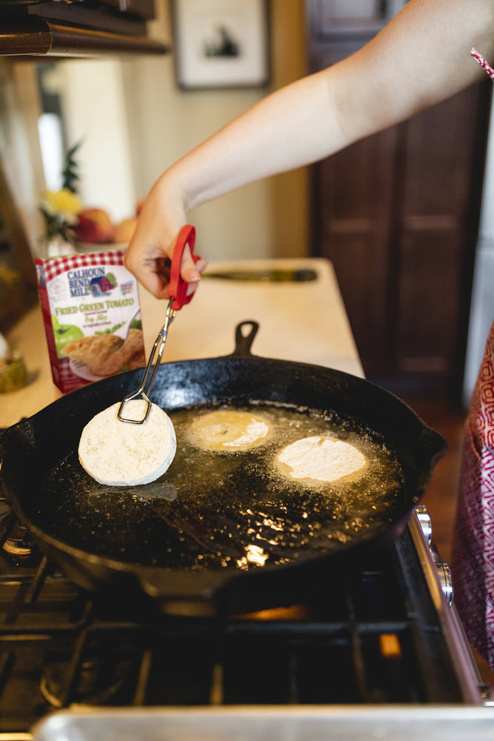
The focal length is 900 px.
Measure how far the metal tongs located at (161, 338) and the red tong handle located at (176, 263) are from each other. Roughly 2.9in.
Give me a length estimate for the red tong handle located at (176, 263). Roughly 3.3in.
